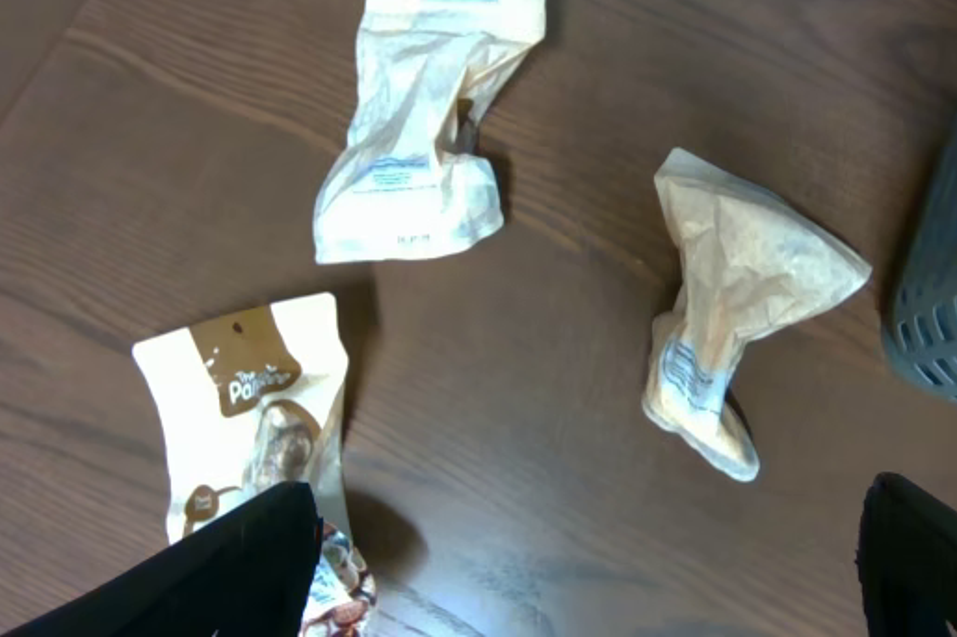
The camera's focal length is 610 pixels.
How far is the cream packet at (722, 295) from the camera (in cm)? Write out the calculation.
True size ≈ 17.0 cm
Edge pixels: (652, 419), (777, 198)
Size in the image = √((777 - 652)² + (419 - 198)²) = 254 px
Distance = focal length · true size / size in the image = 610 · 17.0 / 254 = 40.8 cm
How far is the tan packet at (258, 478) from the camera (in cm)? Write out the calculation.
True size ≈ 11.2 cm
Edge pixels: (171, 495), (341, 463)
Size in the image = √((341 - 171)² + (495 - 463)²) = 173 px
Distance = focal length · true size / size in the image = 610 · 11.2 / 173 = 39.5 cm
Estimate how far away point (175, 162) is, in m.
0.45
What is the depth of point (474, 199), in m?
0.39
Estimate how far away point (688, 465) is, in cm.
39.3
